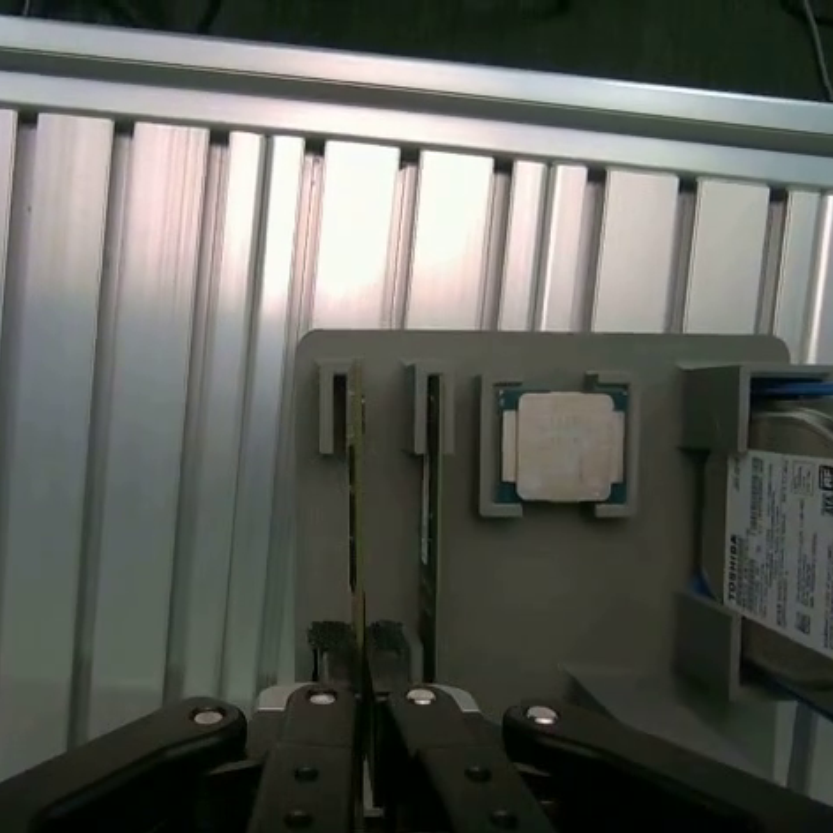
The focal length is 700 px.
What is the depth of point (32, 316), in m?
0.287
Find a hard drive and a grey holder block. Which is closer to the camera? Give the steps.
Hard drive: pixel (795, 503), depth ≈ 22.6 cm
Grey holder block: pixel (717, 389), depth ≈ 26.2 cm
Depths: 22.6 < 26.2
Answer: hard drive
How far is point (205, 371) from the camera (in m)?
0.290
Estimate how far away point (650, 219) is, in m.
0.291
